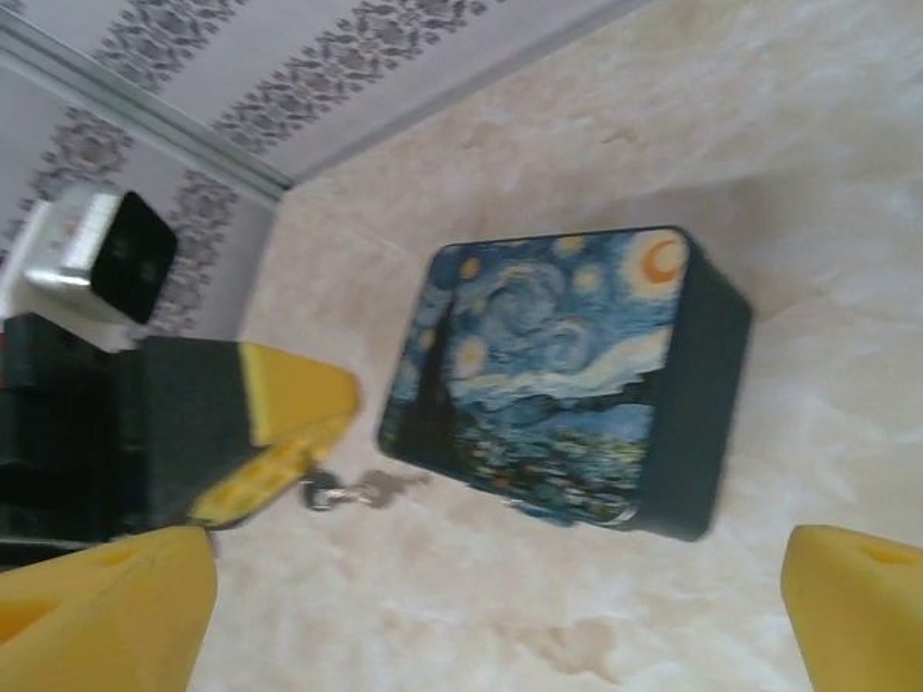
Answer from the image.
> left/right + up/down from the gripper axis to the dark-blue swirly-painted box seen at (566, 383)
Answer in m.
The gripper should go 0.031 m right and 0.067 m down.
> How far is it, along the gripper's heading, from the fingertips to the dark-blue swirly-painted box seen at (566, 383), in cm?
Close to 16.3 cm.
